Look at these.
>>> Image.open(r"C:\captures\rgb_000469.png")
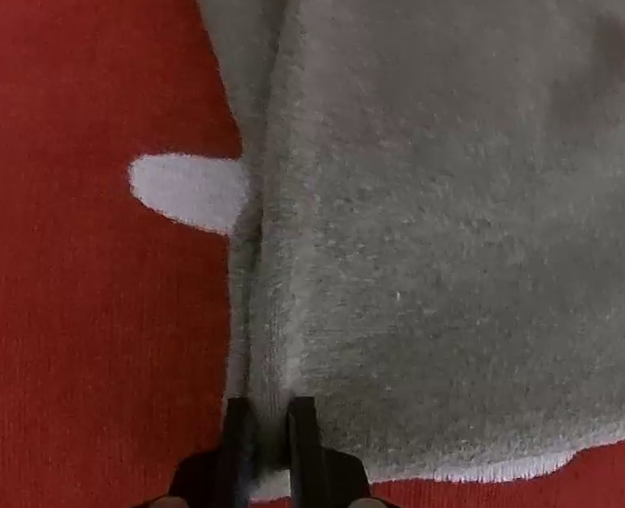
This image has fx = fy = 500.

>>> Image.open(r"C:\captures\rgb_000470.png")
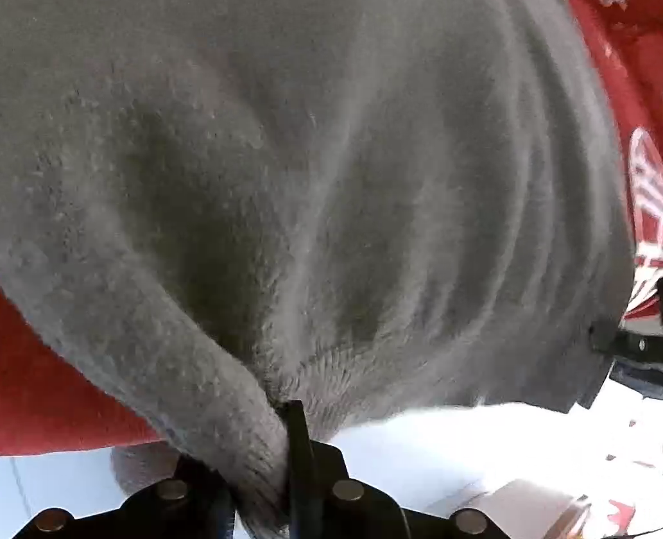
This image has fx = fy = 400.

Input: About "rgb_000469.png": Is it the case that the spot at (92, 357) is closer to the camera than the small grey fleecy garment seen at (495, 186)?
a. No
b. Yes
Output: b
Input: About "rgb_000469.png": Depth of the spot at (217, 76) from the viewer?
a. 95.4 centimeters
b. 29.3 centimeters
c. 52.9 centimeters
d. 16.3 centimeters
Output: d
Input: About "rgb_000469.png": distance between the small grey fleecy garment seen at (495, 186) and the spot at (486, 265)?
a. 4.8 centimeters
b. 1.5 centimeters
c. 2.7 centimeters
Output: c
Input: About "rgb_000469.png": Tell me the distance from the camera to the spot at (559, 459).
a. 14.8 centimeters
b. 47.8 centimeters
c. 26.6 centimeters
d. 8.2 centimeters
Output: a
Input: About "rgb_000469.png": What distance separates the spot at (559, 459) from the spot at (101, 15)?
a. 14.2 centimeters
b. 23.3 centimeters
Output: b
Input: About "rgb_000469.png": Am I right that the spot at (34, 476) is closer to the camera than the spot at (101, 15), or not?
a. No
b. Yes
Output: b
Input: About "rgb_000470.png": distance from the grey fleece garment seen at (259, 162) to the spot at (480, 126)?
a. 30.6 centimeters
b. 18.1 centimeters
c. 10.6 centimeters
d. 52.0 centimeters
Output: c
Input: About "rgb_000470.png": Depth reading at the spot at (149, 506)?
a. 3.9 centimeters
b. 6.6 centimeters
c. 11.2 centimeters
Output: b
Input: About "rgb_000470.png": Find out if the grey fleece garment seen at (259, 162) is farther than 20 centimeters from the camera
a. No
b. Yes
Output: a
